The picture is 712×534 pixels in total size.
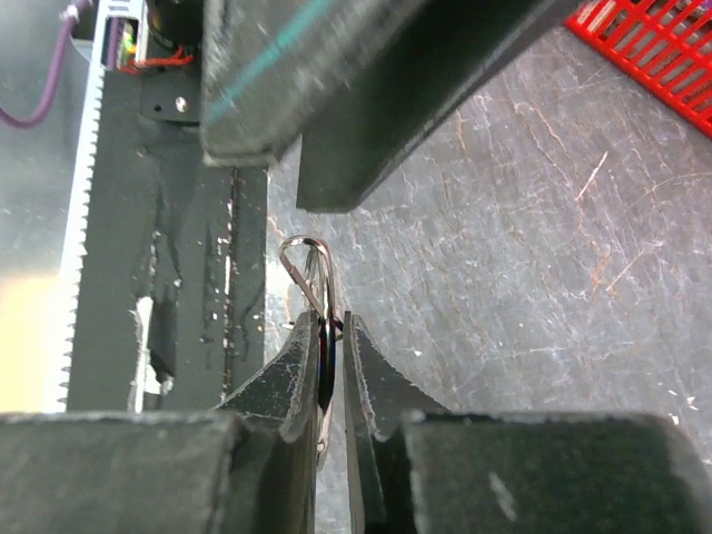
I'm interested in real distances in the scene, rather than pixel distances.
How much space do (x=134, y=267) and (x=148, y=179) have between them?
76 mm

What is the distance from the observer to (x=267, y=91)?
0.07m

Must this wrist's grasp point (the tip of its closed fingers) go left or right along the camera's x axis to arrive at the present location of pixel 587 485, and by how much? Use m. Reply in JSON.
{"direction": "right", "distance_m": 0.023}

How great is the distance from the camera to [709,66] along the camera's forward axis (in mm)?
442

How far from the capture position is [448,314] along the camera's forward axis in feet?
1.34

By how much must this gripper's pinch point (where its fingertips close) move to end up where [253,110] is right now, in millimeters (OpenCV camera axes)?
(-9, -43, -74)

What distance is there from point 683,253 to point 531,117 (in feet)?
0.64

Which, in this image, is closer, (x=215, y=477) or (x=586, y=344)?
(x=215, y=477)

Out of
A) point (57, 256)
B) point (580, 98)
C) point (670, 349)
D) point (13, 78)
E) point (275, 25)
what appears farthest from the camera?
point (580, 98)

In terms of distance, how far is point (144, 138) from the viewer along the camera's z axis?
397mm

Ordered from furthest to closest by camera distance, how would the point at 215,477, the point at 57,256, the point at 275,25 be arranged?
the point at 57,256 → the point at 275,25 → the point at 215,477

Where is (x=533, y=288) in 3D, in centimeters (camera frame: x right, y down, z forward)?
(15.6, 1.9, 42.8)

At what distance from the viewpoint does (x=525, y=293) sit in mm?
426

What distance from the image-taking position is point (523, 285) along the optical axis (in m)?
0.43

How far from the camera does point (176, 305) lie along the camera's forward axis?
1.208ft

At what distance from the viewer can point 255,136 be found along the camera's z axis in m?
0.07

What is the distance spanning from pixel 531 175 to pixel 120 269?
0.37 meters

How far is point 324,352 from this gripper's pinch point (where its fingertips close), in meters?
0.04

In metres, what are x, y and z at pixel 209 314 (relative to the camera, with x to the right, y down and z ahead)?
(-0.115, 0.037, 0.373)

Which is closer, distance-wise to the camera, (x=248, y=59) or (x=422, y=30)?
(x=248, y=59)

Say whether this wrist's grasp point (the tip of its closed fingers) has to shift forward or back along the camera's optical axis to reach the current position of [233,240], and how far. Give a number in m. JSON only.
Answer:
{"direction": "forward", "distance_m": 0.245}

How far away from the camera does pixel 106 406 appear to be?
0.34 m

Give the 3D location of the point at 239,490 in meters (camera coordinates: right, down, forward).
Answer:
(-0.008, 0.016, 0.033)

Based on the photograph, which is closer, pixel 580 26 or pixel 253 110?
pixel 253 110

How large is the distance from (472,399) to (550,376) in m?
0.07

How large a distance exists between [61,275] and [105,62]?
0.20 meters

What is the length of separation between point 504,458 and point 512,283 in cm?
41.3
